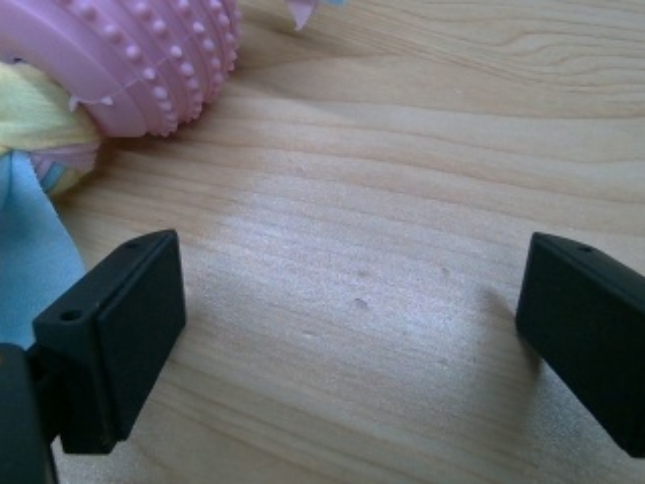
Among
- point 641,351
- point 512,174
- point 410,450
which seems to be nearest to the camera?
point 641,351

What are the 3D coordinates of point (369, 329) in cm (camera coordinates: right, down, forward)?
(1.1, 2.0, 10.1)

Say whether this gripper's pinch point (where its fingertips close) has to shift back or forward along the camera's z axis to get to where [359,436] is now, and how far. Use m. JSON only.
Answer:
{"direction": "back", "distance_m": 0.021}

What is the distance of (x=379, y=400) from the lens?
9.4 cm

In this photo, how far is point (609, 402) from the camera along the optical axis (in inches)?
2.69

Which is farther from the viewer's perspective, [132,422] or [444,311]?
[444,311]

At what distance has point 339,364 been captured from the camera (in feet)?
0.32

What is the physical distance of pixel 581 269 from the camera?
0.07m

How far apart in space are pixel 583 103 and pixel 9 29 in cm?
14.9

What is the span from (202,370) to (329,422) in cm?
3.0

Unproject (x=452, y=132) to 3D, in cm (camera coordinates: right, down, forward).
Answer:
(3.8, -3.2, 12.8)

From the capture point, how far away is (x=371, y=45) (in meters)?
0.14

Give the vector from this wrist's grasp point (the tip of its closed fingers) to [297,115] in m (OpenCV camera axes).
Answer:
(-0.015, -0.044, 0.017)

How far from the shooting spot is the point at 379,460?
0.09 m

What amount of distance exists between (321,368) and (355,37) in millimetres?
109

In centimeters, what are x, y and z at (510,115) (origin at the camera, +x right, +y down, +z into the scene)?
(5.6, -3.8, 13.1)

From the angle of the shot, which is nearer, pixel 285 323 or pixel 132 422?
pixel 132 422

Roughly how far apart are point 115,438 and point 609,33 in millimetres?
182

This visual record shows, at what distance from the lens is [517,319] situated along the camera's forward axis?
0.10m

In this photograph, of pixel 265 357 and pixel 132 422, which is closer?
pixel 132 422

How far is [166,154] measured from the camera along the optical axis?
12.3 centimetres

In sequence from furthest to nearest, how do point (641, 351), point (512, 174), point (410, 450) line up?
point (512, 174)
point (410, 450)
point (641, 351)

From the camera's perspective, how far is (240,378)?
0.10 meters

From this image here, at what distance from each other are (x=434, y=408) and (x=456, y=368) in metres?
0.01

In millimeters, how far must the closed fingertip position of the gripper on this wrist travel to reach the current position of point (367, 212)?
15

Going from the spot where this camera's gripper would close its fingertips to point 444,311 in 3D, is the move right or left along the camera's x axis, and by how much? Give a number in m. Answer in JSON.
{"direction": "right", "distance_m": 0.022}

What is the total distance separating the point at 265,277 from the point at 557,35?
0.421ft
